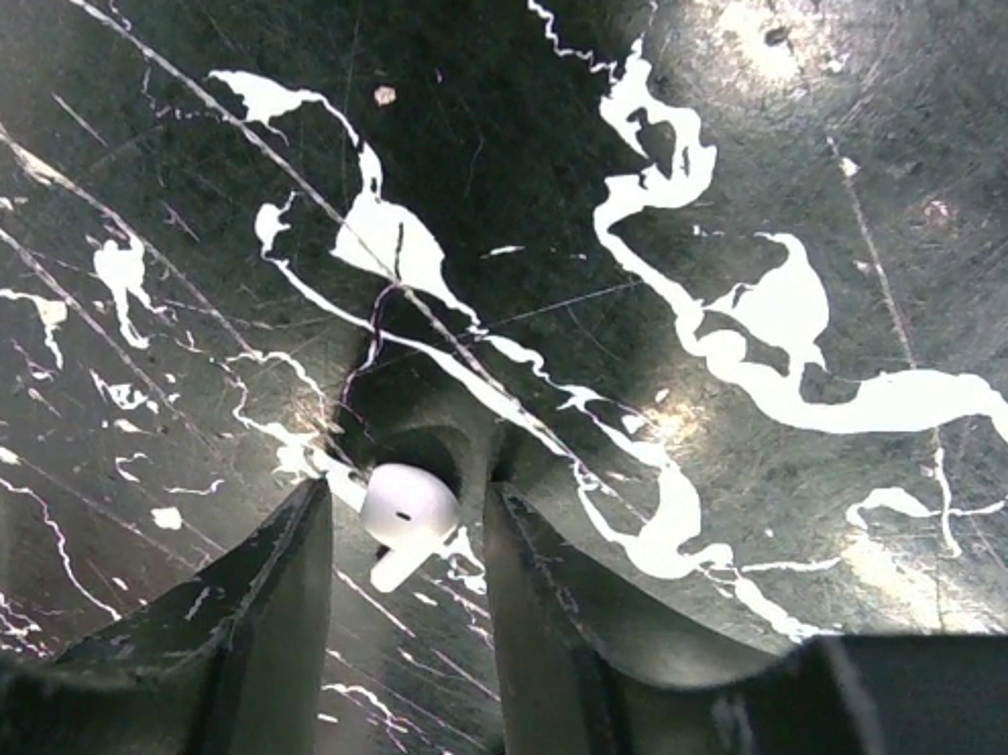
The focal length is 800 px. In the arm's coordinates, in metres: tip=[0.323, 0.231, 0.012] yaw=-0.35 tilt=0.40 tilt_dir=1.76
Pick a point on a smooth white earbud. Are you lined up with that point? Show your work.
Smooth white earbud: at (412, 511)
Going straight down, the gripper lands at: (403, 503)
Error right in the picture ≈ 0.001 m
Error up in the picture ≈ -0.001 m
Picture right, in the arm's axes = (cos(yaw), sin(yaw)) = (cos(-0.35), sin(-0.35)) = (0.939, -0.343)
Picture up, in the arm's axes = (-sin(yaw), cos(yaw)) = (0.343, 0.939)
Move = error right · picture right + error up · picture up = 0.001 · (0.939, -0.343) + (-0.001) · (0.343, 0.939) = (0.001, -0.001) m
Target = tip + move = (0.323, 0.231) + (0.001, -0.001) = (0.324, 0.230) m
Distance to move = √(0.001² + (-0.001)²) = 0.001 m
Lined up (within 0.02 m)? 0.001 < 0.02, so yes
